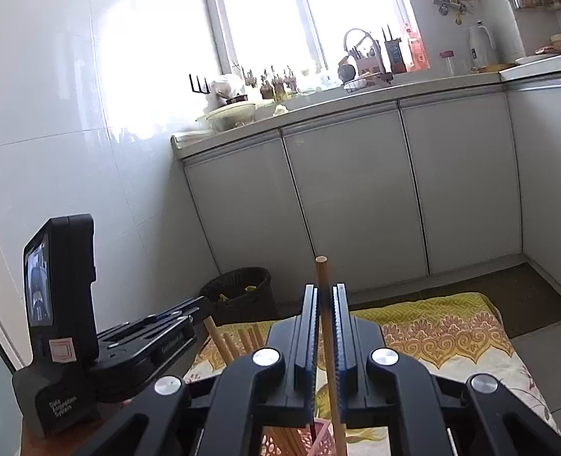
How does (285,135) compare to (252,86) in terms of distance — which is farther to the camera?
(252,86)

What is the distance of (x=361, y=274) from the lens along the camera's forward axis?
1144 mm

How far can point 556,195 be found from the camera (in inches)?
26.17

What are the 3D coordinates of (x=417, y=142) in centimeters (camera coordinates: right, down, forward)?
(44.3, -28.2, 94.9)

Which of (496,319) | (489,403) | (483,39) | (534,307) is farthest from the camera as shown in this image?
(483,39)

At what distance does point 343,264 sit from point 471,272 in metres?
0.513

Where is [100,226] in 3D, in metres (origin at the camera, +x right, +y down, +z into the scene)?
(-0.466, 0.001, 0.726)

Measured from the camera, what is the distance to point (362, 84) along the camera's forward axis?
1308 millimetres

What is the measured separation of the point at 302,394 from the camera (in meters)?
0.071

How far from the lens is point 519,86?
0.710 m

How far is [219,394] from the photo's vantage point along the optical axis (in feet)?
0.221

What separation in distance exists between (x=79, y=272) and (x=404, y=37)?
1706 mm

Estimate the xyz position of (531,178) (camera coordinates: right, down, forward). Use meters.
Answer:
(0.816, -0.161, 0.794)

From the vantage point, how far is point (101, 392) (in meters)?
0.127

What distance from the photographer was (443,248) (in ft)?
3.432

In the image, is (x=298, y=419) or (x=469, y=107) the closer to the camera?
(x=298, y=419)

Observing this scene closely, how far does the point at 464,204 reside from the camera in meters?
0.975

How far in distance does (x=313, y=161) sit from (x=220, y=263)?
21.57 inches

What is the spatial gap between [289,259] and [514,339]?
830 millimetres

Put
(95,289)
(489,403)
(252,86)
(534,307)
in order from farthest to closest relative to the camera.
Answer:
(252,86) → (534,307) → (95,289) → (489,403)

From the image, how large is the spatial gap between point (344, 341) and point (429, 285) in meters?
1.175

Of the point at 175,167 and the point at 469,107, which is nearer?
the point at 469,107

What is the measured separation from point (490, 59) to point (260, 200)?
49.03 inches
